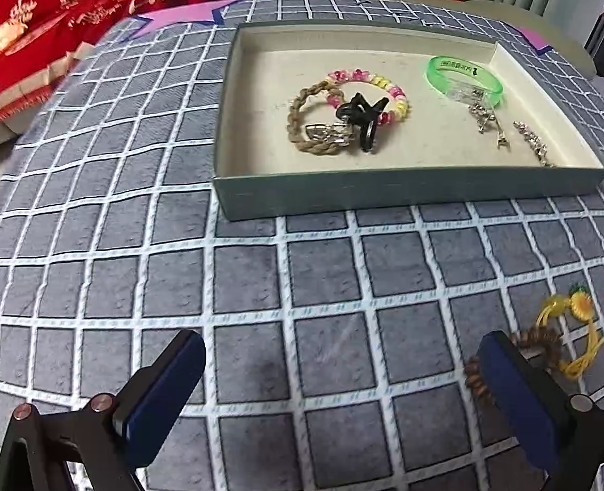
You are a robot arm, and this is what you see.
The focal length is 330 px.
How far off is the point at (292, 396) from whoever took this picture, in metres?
The depth is 0.133 metres.
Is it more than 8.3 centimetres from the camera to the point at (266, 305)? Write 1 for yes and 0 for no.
1
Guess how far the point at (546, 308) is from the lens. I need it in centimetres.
It's 14.6 centimetres away.
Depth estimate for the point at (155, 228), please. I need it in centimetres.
Its depth is about 17.8 centimetres.
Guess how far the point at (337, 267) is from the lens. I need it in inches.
About 6.5 inches from the camera.
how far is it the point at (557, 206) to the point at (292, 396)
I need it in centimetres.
Best guess: 22.1 centimetres.
